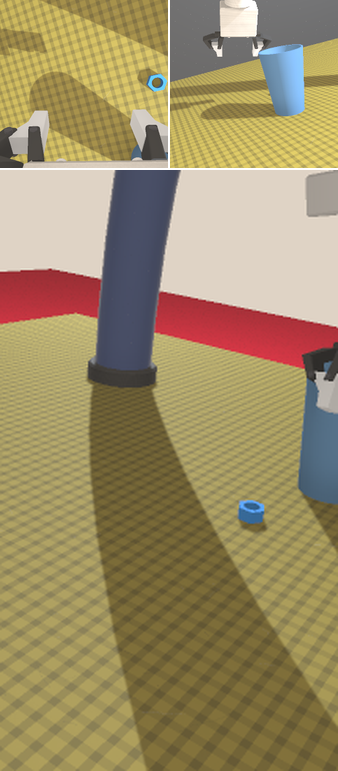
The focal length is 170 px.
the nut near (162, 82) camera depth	8.3 inches
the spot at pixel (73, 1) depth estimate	8.9 inches
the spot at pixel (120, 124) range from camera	9.0 inches
